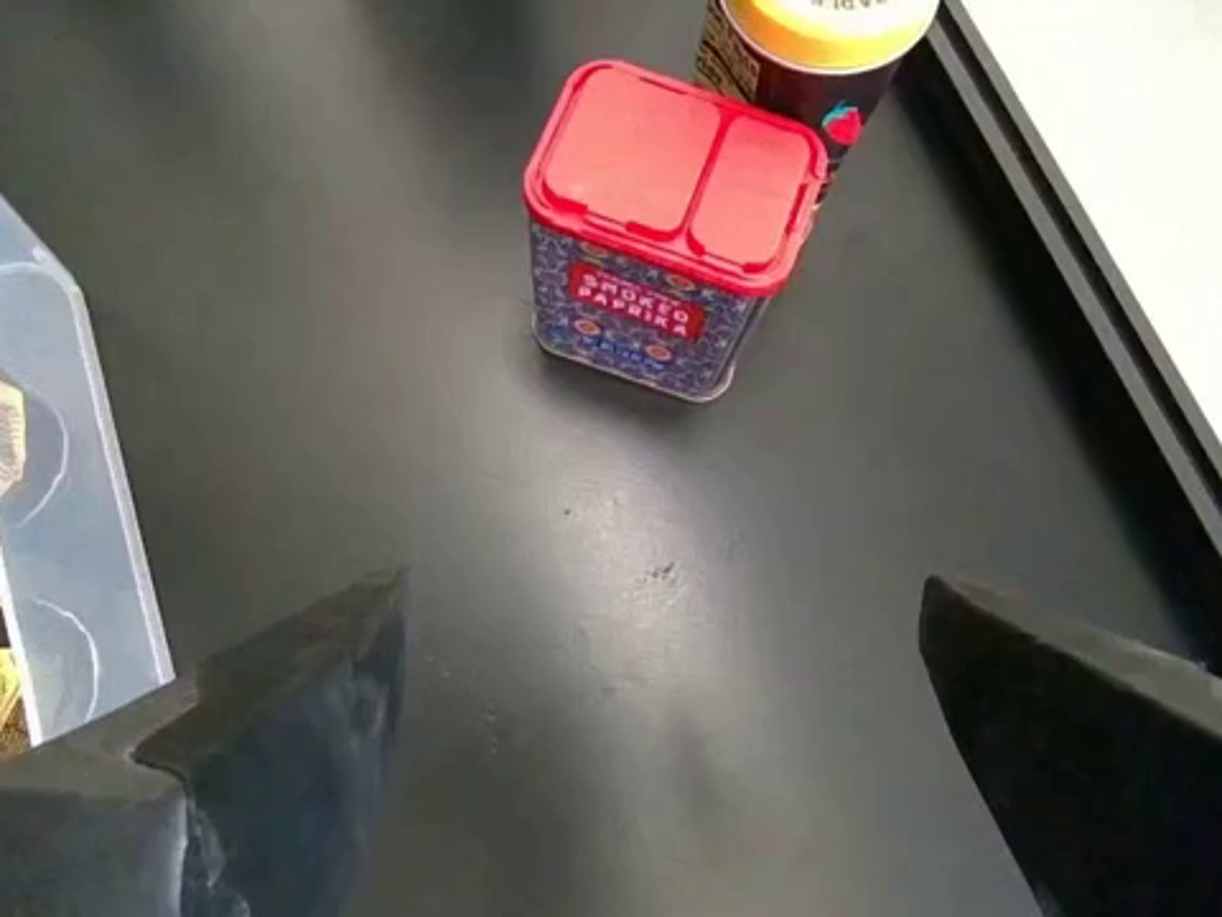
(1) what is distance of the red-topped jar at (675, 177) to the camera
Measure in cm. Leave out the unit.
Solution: 19.2
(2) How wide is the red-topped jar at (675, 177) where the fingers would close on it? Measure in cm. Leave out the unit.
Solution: 6.4
